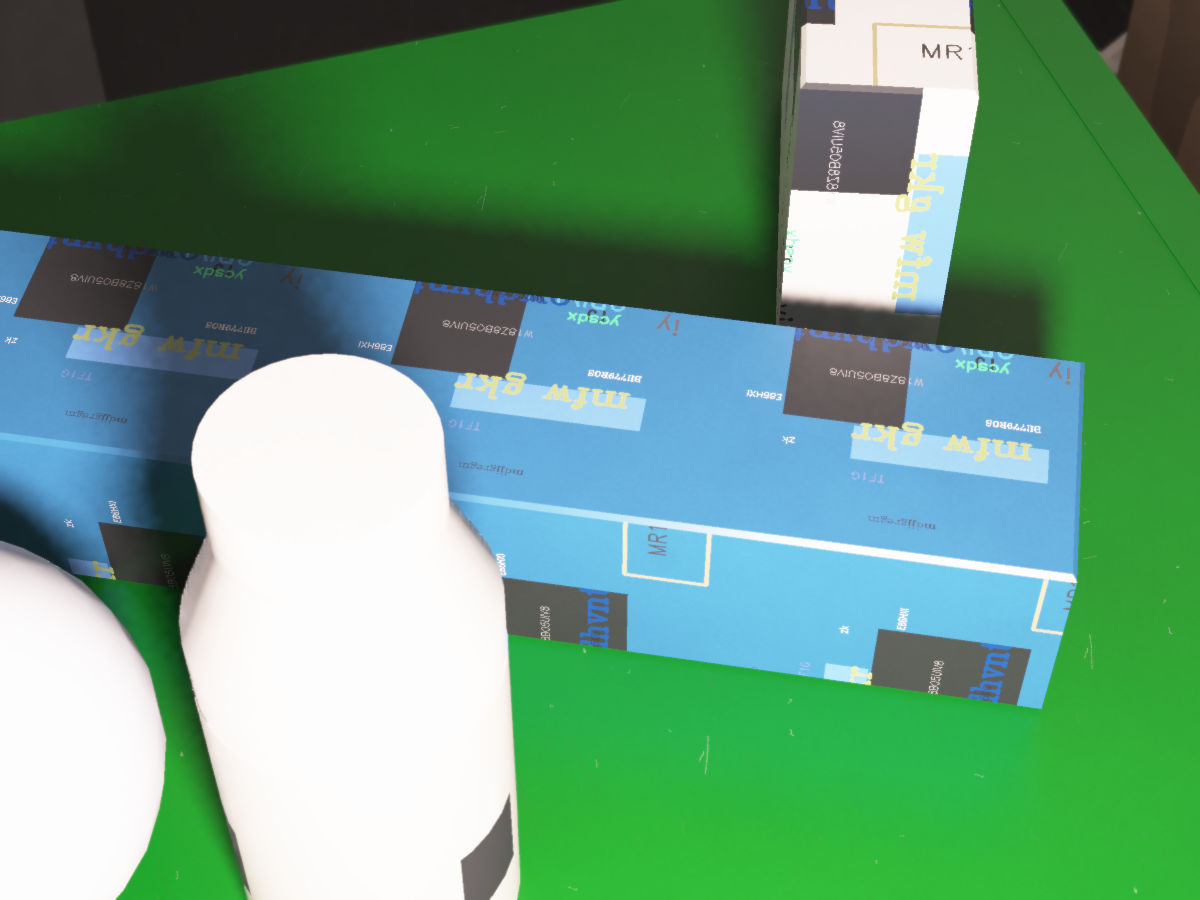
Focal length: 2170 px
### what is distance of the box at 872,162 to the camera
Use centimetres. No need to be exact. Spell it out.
thirty-six centimetres

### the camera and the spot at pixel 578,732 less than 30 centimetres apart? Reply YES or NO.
NO

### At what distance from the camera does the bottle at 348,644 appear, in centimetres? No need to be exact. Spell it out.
twenty-six centimetres

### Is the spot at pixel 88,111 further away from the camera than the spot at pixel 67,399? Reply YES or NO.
YES

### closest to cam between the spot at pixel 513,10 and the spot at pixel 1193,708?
the spot at pixel 1193,708

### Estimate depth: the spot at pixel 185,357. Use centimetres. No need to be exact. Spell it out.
thirty-six centimetres

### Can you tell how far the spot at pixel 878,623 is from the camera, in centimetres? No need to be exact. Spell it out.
thirty-five centimetres

